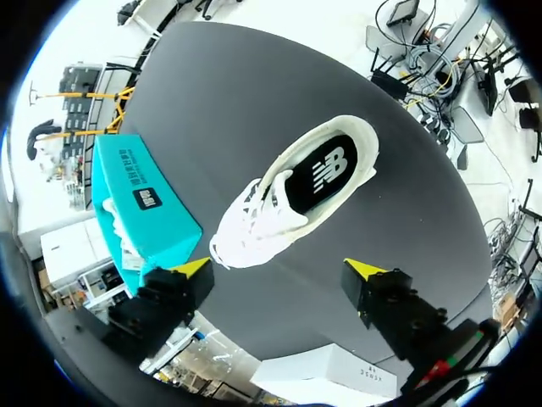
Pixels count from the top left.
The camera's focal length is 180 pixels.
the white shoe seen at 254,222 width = 0.076 m
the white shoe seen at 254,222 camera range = 0.205 m
